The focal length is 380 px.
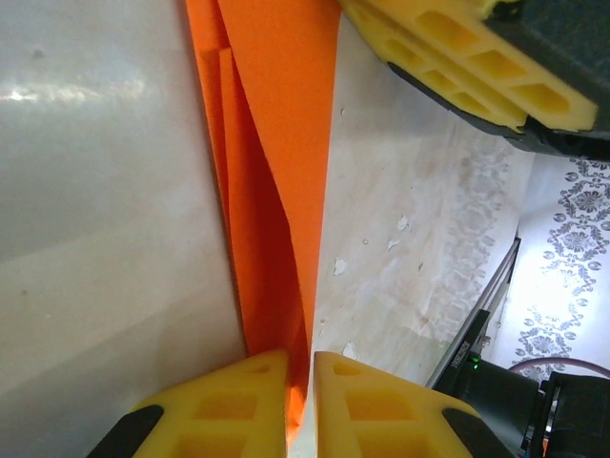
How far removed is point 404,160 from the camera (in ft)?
0.447

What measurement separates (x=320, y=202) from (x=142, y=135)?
47 mm

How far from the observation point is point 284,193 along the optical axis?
0.262 ft

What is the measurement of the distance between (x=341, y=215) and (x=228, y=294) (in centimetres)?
4.4

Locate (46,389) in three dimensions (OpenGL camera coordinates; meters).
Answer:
(-0.036, -0.022, -0.053)

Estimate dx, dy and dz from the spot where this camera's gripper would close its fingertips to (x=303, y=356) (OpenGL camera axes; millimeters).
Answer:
(0, 3, 0)

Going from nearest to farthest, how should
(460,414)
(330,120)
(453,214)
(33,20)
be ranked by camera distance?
(33,20)
(460,414)
(330,120)
(453,214)

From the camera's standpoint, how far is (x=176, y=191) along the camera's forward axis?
0.204 feet

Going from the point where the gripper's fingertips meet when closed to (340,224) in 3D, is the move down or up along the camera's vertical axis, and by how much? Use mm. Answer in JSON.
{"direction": "up", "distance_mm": 36}

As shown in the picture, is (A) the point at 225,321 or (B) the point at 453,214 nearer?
(A) the point at 225,321

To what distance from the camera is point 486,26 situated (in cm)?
5.6

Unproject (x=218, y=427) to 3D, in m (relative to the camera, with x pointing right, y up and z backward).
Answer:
(-0.013, -0.031, -0.059)

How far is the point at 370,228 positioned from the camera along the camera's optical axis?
12.6 cm

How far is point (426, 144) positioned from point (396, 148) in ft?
0.096

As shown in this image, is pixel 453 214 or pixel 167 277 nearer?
pixel 167 277

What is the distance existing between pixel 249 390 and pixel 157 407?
16 mm

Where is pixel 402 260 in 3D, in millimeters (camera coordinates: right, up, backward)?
(45, -12, -161)

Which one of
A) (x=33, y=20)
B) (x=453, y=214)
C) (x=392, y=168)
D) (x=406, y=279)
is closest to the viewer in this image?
(x=33, y=20)

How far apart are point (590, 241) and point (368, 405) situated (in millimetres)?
593

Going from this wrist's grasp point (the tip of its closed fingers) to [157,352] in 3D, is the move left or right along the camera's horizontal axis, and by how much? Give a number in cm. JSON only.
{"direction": "left", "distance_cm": 2.6}

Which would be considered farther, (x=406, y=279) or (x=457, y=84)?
(x=406, y=279)

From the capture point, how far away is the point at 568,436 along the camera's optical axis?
0.881 ft

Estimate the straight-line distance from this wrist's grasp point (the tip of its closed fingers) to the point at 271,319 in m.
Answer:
0.017

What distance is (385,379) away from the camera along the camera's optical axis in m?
0.075

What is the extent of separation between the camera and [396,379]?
75mm

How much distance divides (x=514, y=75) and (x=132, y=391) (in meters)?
0.088

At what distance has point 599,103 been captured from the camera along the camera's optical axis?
60mm
